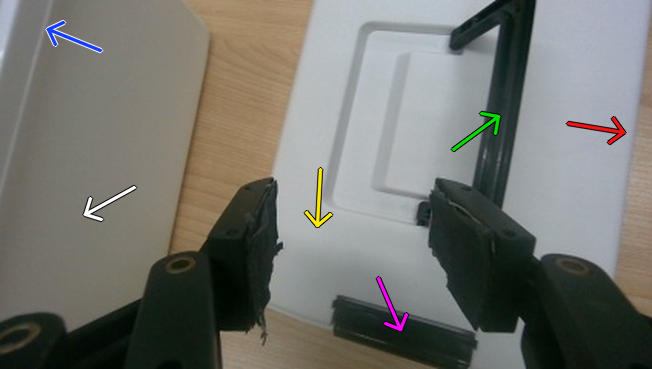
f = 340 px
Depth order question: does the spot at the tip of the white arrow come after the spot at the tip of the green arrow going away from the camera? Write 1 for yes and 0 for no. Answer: 1
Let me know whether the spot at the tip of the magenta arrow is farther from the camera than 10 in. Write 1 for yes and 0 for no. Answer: 0
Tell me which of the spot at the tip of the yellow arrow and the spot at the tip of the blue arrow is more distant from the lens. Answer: The spot at the tip of the yellow arrow
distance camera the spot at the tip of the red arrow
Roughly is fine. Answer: 6 in
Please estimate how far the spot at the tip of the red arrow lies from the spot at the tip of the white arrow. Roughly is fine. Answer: 10 in
